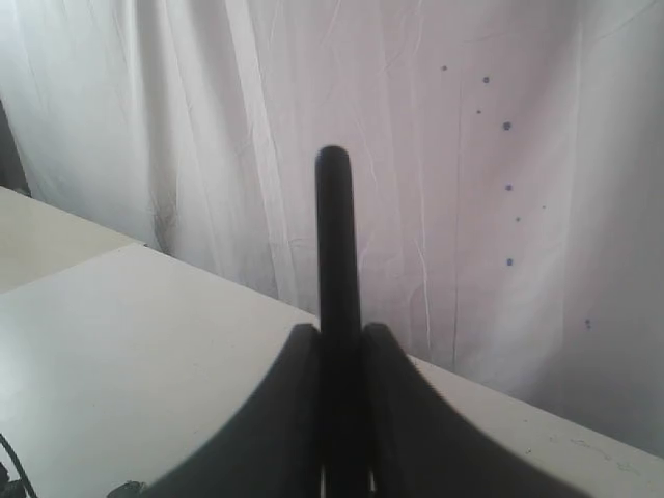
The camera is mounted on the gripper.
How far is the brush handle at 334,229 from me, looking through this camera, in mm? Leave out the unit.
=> 116
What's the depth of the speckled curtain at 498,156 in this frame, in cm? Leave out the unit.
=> 65.8
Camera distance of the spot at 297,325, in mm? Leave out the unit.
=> 858
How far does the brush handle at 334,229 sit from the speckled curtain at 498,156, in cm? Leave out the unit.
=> 58.9
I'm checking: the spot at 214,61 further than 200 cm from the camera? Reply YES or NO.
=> NO
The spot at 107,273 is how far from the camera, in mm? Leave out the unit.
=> 1112
